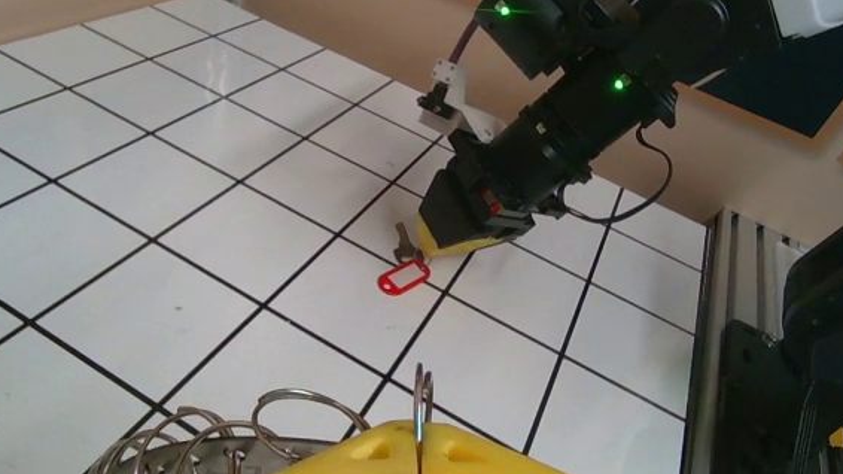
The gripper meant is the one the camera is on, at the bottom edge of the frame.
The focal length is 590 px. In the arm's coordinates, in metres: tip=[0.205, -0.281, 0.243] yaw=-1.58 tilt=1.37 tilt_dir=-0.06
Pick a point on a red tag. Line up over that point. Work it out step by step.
Red tag: pixel (411, 273)
Spot straight below the gripper: below the image
Gap right in the image ~ 0.056 m
Gap up in the image ~ 0.301 m
Image right, in the arm's axes = (cos(yaw), sin(yaw)) = (cos(-1.58), sin(-1.58)) = (-0.009, -1.000)
Image up, in the arm's axes = (-sin(yaw), cos(yaw)) = (1.000, -0.009)
Move = gap right * image right + gap up * image up = 0.056 * (-0.009, -1.000) + 0.301 * (1.000, -0.009) = (0.300, -0.059) m
New position = tip + move = (0.205, -0.281) + (0.300, -0.059) = (0.505, -0.340) m
Distance to move = sqrt(0.300**2 + (-0.059)**2) = 0.306 m
Lined up before moving (within 0.02 m)? 0.306 >= 0.02, so no
